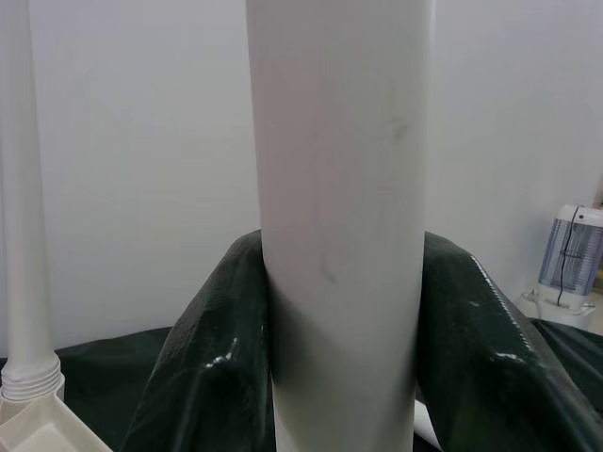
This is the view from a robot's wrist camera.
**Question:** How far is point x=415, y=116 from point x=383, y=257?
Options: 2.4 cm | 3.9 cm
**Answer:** 2.4 cm

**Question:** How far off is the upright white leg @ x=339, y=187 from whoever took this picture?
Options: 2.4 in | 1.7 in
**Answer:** 2.4 in

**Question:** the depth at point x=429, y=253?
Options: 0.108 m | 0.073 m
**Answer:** 0.073 m

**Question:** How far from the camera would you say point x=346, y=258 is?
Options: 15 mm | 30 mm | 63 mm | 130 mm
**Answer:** 63 mm

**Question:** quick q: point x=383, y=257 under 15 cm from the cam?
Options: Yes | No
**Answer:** Yes

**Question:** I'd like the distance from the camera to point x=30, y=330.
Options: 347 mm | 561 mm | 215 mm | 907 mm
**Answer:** 347 mm

